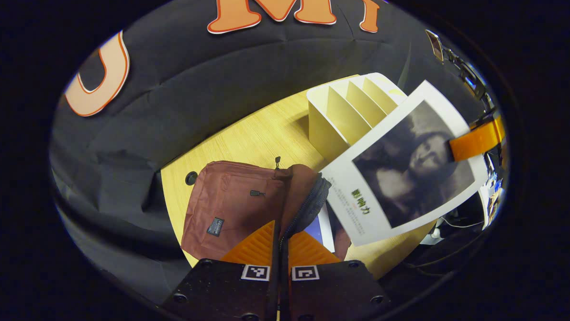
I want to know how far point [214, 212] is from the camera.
~314 millimetres.
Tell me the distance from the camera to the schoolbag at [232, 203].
~326 millimetres.
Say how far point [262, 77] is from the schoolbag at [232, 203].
~408 millimetres.
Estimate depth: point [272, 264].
~71 millimetres.
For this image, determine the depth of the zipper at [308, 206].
~129 millimetres.
